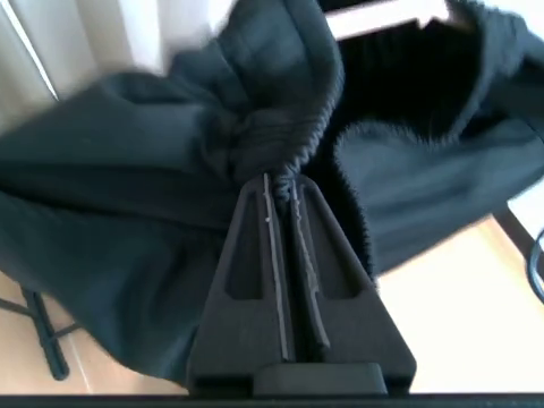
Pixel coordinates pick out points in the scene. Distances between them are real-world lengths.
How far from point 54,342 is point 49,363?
6.2 cm

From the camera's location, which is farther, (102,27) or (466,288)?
(466,288)

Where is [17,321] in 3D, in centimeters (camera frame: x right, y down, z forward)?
(-82.6, 38.1, 112.8)

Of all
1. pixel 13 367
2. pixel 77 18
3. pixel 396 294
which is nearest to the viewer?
pixel 77 18

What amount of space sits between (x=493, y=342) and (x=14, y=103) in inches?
66.86

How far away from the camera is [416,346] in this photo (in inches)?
51.80

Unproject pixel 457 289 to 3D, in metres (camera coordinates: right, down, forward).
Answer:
(0.713, 0.331, 1.448)

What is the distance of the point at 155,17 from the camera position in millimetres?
810

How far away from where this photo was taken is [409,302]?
4.563 feet

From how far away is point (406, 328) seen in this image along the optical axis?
1337 millimetres

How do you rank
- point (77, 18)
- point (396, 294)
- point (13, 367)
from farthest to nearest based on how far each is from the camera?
point (396, 294), point (13, 367), point (77, 18)

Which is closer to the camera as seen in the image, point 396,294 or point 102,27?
point 102,27

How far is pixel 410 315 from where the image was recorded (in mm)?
1366

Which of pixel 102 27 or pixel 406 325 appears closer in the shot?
pixel 102 27

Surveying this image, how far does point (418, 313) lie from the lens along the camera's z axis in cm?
137.6

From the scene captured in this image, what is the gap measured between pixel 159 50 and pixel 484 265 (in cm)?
144.4

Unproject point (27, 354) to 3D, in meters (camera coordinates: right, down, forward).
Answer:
(-0.765, 0.471, 1.091)

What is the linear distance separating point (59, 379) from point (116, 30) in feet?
3.325

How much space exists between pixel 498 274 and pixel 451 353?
0.406m

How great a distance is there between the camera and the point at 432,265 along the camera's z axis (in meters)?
1.478

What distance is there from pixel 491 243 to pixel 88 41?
5.336 ft

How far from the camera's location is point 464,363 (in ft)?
4.344

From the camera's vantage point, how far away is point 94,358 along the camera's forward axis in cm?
111.2
